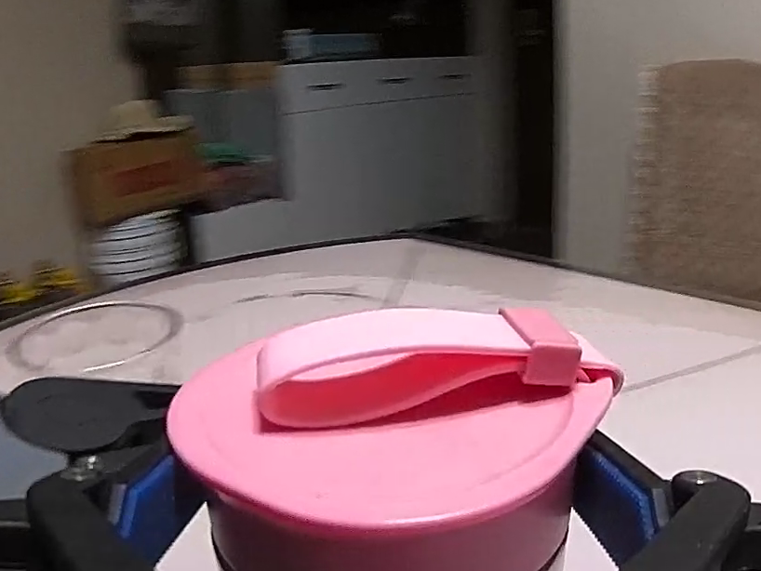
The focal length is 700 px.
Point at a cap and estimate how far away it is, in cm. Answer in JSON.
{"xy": [384, 453], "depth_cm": 11.5}
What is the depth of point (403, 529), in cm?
9.8
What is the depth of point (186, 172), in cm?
213.1
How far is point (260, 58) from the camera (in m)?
2.372
